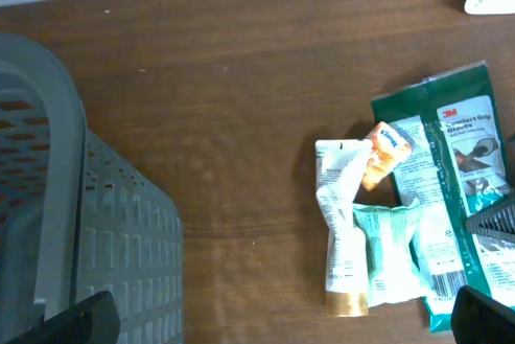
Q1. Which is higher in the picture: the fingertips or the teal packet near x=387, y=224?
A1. the teal packet near x=387, y=224

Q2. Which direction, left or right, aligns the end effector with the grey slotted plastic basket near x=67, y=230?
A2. left

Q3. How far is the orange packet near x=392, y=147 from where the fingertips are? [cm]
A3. 36.0 cm

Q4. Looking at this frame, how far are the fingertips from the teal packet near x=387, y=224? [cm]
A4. 30.9 cm

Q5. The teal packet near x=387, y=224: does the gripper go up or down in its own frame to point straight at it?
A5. down

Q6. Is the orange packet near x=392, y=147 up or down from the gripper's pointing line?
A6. down

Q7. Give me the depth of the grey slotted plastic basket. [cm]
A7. 16.5 cm

